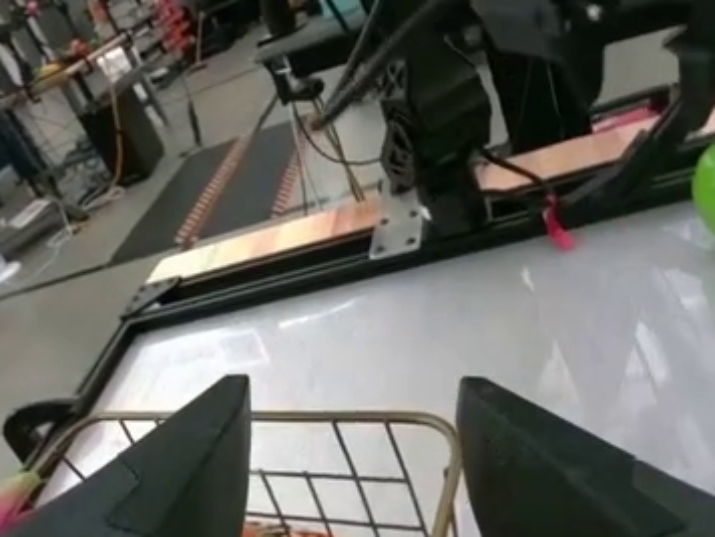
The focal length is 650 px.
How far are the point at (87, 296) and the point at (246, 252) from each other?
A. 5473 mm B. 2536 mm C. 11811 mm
B.
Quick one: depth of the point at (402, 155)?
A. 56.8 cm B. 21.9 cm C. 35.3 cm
A.
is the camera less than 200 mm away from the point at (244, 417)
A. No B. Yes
B.
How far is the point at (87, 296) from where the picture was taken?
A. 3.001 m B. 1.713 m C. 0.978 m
A.
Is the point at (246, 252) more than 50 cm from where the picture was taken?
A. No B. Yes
B.
